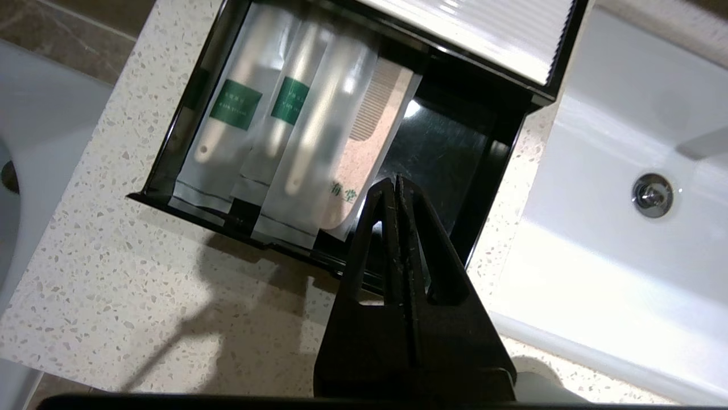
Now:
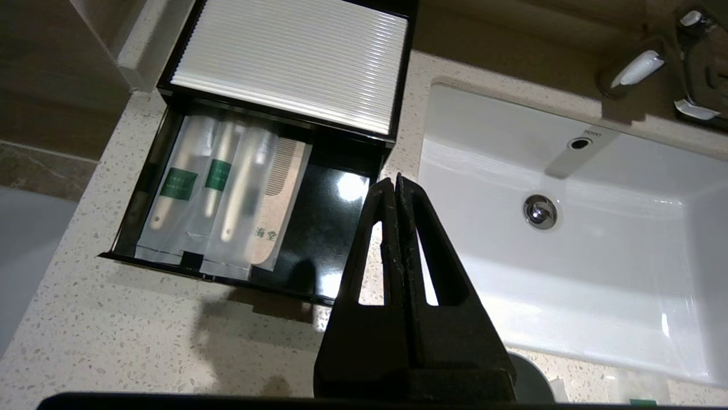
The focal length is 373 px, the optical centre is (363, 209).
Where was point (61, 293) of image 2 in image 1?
[82, 223]
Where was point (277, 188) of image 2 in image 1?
[366, 132]
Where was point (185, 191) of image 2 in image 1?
[244, 117]
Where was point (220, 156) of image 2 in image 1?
[296, 73]
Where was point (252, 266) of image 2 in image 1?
[321, 232]
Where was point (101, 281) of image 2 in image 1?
[131, 217]
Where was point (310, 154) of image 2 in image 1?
[416, 88]
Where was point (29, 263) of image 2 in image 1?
[57, 150]
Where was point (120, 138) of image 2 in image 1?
[161, 21]
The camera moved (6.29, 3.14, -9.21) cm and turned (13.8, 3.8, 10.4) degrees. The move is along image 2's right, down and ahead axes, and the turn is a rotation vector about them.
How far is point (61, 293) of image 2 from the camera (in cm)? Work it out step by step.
Same point in image 1: (82, 223)
Lens distortion: small
Corrected for the turn = (82, 223) rotated by (-13.8, -3.8, -10.4) degrees = (40, 379)
Shift in y = 379 - 293 = 86 px
Pixels from centre = 379 - 209 = 170 px
Depth = (focal length * move down - pixels from centre * move ahead) / shift = (373 * 3.14 - 170 * (-9.21)) / 86 = (1171.22 - (-1565.7)) / 86 = 2736.92 / 86 = 31.8 cm
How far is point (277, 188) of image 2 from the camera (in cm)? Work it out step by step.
Same point in image 1: (366, 132)
Lens distortion: small
Corrected for the turn = (366, 132) rotated by (-13.8, -3.8, -10.4) degrees = (336, 225)
Shift in x = 336 - 277 = 59 px
Pixels from centre = 336 - 363 = -27 px
Depth = (focal length * move right - pixels from centre * move ahead) / shift = (373 * 6.29 - (-27) * (-9.21)) / 59 = (2346.17 - 248.67) / 59 = 2097.5 / 59 = 35.6 cm
